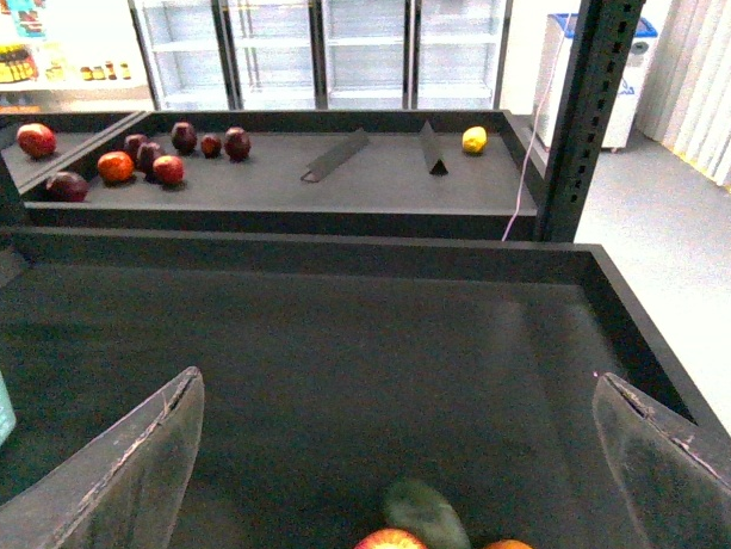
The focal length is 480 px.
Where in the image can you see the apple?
(391, 546)

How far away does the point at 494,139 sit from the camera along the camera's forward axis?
1.516 metres

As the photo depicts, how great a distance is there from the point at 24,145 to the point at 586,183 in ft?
4.863

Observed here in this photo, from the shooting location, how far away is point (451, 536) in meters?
0.434

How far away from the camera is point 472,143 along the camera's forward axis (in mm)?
1384

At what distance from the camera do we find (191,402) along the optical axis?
0.299 ft

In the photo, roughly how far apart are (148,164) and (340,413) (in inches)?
38.01

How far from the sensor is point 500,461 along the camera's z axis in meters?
0.545

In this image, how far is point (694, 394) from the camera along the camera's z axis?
0.546 m

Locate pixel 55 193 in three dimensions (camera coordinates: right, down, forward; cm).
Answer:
(-73.5, -19.1, 111.0)

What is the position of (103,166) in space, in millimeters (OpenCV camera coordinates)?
(-686, -282, 1229)

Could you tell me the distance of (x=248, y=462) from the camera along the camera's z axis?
544mm

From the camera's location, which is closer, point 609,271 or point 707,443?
point 707,443

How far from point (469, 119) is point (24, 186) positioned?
1253mm

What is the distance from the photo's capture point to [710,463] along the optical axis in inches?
2.84

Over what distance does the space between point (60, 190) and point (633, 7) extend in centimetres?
118.7

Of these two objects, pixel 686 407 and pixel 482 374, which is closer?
pixel 686 407

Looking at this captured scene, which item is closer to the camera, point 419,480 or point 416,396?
point 419,480

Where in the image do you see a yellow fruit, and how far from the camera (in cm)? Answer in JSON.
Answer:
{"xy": [475, 140], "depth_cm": 138.0}
